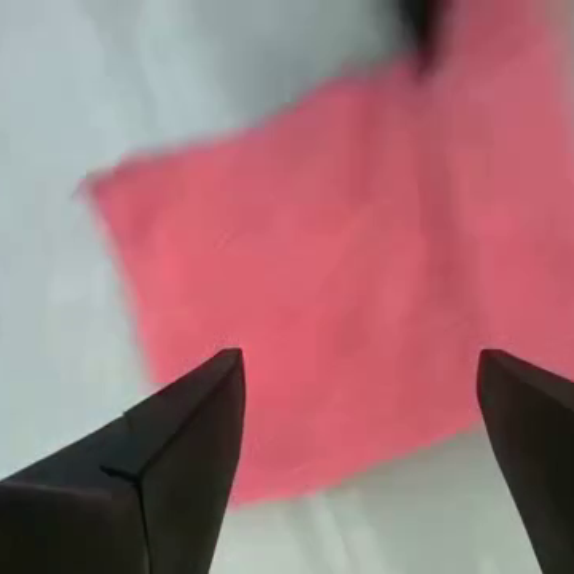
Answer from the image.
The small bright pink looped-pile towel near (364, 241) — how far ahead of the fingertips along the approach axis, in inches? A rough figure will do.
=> Around 4in.
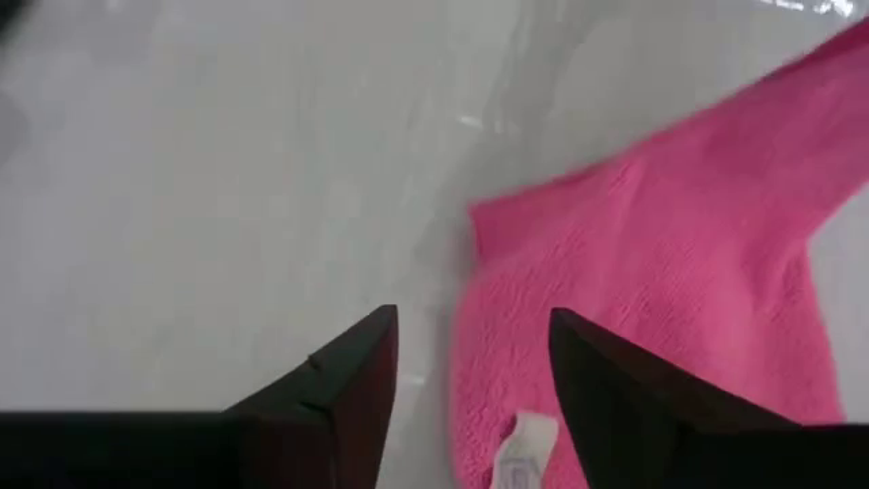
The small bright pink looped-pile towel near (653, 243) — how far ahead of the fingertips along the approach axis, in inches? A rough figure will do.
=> Around 4in.
